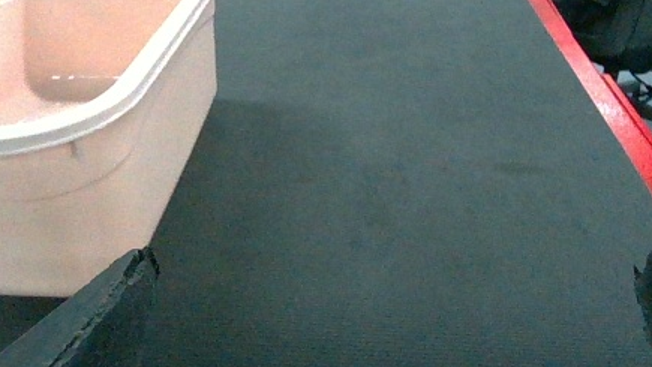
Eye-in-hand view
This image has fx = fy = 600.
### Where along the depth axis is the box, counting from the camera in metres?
around 0.304 m

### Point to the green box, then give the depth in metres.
I don't see a green box.

